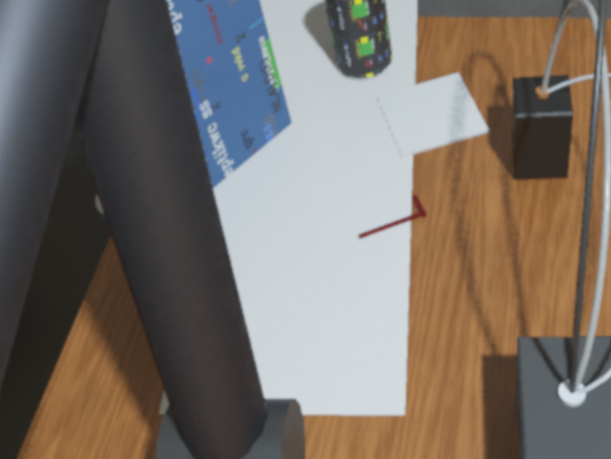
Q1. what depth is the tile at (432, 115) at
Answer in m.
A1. 0.940 m.

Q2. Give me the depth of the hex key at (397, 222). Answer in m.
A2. 0.857 m.

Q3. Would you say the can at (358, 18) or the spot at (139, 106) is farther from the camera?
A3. The can at (358, 18).

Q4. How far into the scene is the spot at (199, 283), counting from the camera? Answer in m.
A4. 0.470 m.

